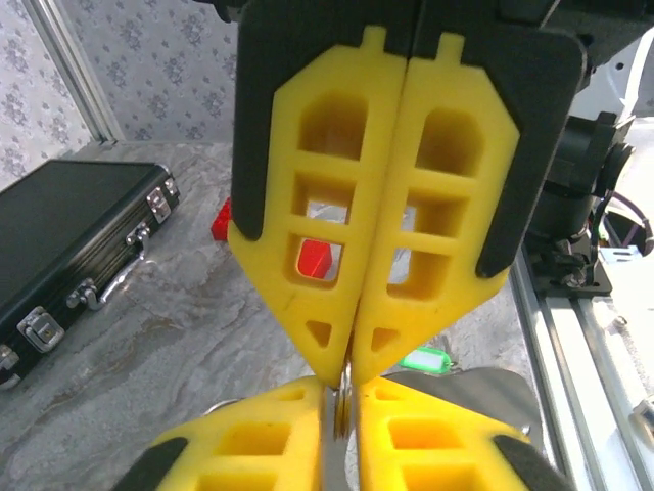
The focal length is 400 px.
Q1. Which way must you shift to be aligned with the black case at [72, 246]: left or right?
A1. Left.

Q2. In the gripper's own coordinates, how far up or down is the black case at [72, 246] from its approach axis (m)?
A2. Down: 0.103 metres.

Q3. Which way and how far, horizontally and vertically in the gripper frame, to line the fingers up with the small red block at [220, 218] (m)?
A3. Left: 0.145 metres and down: 0.112 metres.

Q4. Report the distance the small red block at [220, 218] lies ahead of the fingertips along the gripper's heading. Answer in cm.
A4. 39.4 centimetres.

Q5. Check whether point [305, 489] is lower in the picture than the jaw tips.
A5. Yes.

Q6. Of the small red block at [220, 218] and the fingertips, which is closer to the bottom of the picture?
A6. The fingertips.

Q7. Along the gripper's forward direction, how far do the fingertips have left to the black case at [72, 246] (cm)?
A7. 29.4 centimetres.

